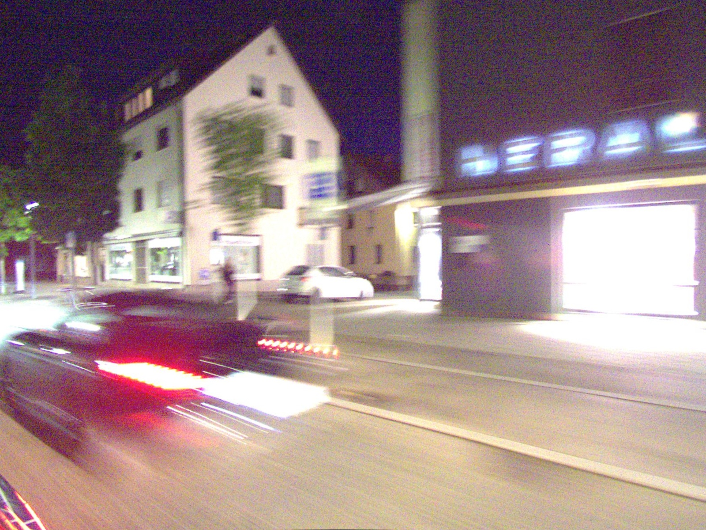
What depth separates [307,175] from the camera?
6965 millimetres

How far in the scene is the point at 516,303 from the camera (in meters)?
10.6

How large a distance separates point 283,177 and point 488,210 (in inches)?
227

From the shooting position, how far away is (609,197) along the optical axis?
31.3 feet

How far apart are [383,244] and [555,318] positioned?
2385 cm

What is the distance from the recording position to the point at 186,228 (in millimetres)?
21040

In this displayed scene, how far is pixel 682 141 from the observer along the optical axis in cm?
877

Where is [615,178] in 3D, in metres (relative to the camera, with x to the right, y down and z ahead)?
(5.20, -1.67, 8.84)

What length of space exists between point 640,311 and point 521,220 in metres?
3.20

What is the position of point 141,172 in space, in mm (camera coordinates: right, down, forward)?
(-11914, -5089, 24563)

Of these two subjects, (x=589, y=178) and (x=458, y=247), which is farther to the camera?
(x=458, y=247)

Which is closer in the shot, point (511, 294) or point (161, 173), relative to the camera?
point (511, 294)

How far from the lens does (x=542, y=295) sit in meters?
10.3

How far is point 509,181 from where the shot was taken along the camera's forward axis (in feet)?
33.5

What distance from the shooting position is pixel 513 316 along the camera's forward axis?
10.7m

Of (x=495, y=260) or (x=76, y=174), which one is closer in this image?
(x=495, y=260)

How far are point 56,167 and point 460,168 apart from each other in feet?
49.9

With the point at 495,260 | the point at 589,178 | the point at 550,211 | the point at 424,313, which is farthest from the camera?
the point at 424,313

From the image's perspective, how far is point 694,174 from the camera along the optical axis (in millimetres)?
8099

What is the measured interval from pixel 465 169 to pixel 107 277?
86.5 ft

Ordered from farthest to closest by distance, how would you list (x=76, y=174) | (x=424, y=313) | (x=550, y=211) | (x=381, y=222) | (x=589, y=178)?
(x=381, y=222)
(x=76, y=174)
(x=424, y=313)
(x=550, y=211)
(x=589, y=178)

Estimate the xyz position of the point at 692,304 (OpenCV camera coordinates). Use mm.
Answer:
(7183, 804, 9480)

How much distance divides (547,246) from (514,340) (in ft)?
10.8
